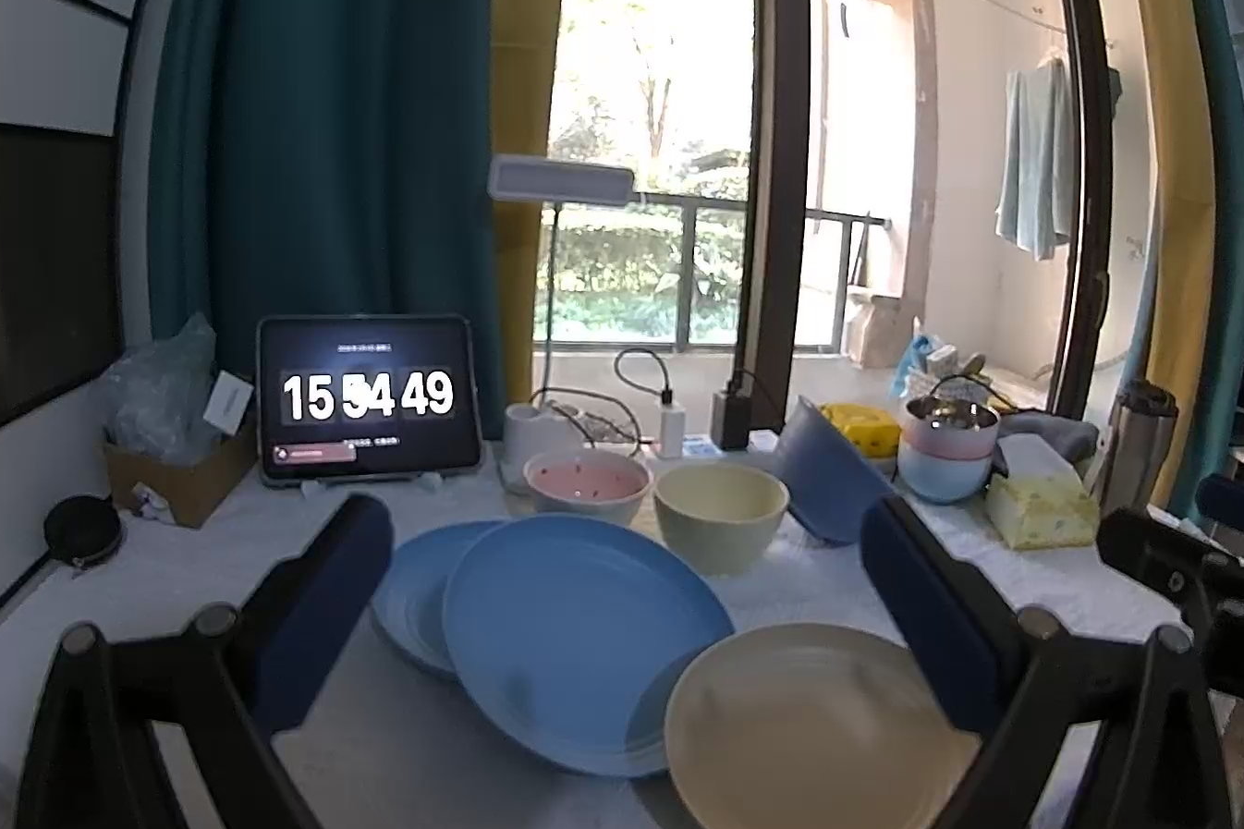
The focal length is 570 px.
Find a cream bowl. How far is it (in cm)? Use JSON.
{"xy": [699, 530], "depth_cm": 43.1}
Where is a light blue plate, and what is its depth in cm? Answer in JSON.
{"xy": [576, 623], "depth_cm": 32.2}
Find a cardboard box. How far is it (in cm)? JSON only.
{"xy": [186, 493], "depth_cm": 38.6}
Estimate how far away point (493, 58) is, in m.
0.554
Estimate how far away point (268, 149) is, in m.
0.527
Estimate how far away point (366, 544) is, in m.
0.095
